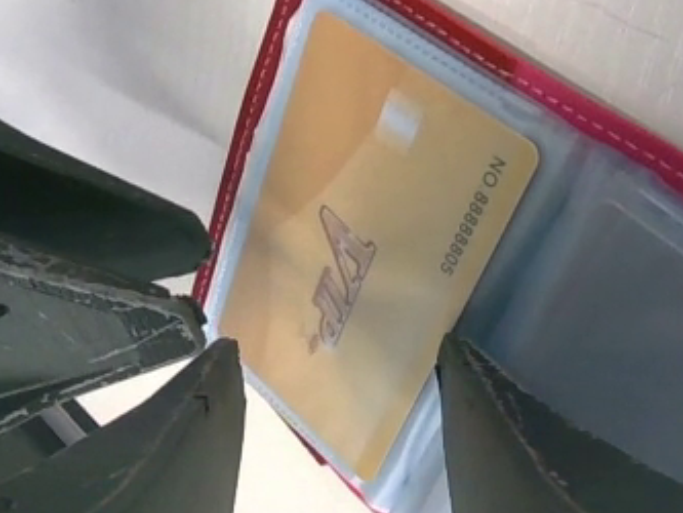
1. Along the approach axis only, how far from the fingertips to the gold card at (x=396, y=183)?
Approximately 2.8 cm
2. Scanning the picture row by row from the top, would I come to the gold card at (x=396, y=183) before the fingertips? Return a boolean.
True
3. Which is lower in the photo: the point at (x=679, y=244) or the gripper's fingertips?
The gripper's fingertips
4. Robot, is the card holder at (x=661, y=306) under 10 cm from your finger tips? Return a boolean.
True
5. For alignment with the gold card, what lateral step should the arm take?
1.0 cm to the right
